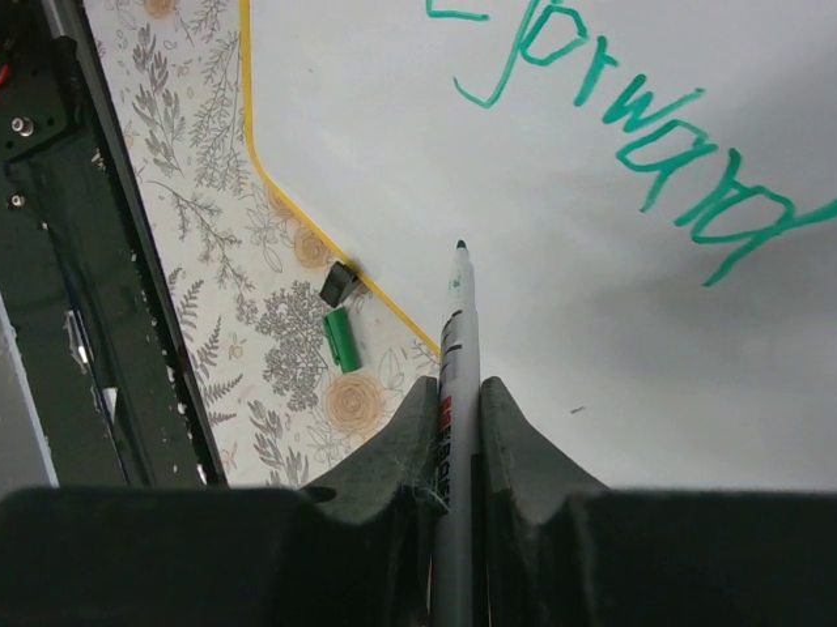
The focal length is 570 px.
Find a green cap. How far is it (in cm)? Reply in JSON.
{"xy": [336, 320], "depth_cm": 35.9}
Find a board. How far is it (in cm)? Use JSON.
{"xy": [709, 169], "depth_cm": 16.4}
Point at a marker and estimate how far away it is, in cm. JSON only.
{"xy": [455, 600], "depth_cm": 8.7}
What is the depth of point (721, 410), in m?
0.210
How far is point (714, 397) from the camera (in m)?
0.209
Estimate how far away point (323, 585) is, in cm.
4.4
